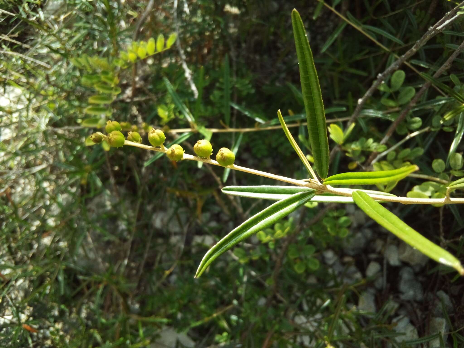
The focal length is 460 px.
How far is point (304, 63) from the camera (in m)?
0.148
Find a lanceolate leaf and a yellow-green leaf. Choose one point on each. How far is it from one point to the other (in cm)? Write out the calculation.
Lanceolate leaf: at (287, 193), depth ≈ 16.1 cm
Yellow-green leaf: at (311, 97), depth ≈ 15.0 cm
Difference in the image plane ≈ 3.2 cm
Depth difference = 16.1 - 15.0 = 1.1 cm
Total distance = sqrt(difference in the image plane^2 + depth difference^2) = sqrt(3.2^2 + 1.1^2) = 3.4 cm
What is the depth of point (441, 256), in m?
0.117
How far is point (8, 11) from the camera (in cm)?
22.2
